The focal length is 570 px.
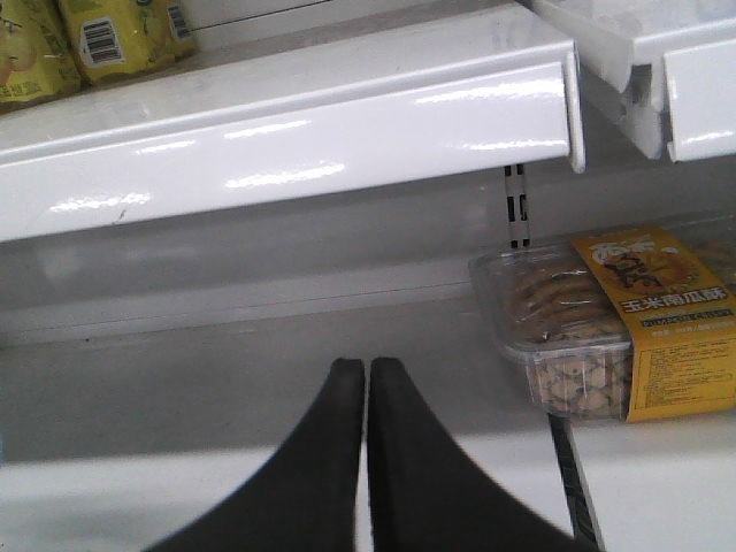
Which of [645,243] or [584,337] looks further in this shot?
[645,243]

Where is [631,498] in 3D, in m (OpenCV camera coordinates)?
(0.168, 0.152, 0.364)

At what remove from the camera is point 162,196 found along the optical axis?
0.21 meters

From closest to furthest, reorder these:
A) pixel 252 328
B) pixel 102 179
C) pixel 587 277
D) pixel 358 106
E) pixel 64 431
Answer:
pixel 358 106
pixel 102 179
pixel 587 277
pixel 64 431
pixel 252 328

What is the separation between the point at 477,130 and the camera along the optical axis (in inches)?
7.20

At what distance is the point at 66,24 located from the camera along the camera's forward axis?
411mm

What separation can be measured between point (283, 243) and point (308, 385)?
0.16 metres

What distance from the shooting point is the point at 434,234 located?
0.59 metres

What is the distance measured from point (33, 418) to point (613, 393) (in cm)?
56.1

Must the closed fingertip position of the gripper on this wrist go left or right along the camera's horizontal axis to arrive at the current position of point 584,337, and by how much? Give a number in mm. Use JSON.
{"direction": "right", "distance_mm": 145}

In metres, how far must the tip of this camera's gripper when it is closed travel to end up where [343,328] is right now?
0.49

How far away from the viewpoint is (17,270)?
687 mm

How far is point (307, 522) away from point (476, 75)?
153 millimetres

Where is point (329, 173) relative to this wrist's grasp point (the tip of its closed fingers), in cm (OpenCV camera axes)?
(-1.3, -6.0, 7.5)

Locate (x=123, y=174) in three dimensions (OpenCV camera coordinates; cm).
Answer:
(-8.9, -3.1, 21.0)

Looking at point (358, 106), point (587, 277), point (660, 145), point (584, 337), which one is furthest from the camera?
point (587, 277)

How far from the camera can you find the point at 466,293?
24.08 inches

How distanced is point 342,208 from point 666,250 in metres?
0.30

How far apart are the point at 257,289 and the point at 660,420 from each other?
0.42 m

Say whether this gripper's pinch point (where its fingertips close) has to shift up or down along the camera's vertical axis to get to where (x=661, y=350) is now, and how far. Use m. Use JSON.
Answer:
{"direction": "down", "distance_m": 0.028}

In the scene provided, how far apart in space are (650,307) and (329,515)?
14.68 inches

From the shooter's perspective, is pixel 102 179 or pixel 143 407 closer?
pixel 102 179

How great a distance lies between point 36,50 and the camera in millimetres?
374

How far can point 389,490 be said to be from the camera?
7.4 cm

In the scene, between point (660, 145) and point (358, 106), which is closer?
point (660, 145)

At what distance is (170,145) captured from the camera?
0.20 metres

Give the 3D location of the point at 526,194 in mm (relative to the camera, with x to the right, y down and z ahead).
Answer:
(154, -63, 553)
